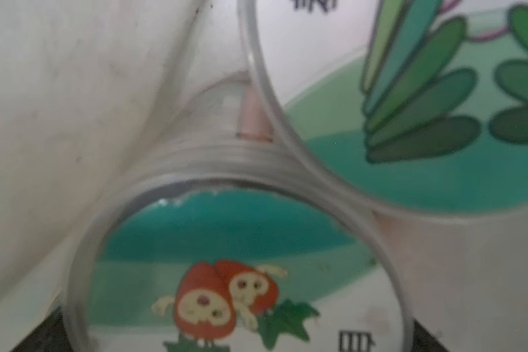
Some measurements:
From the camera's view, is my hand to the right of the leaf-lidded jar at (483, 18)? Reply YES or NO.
NO

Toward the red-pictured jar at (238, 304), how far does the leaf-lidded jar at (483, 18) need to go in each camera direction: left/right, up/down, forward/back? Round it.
left 4 centimeters, then down 5 centimeters, then forward 2 centimeters

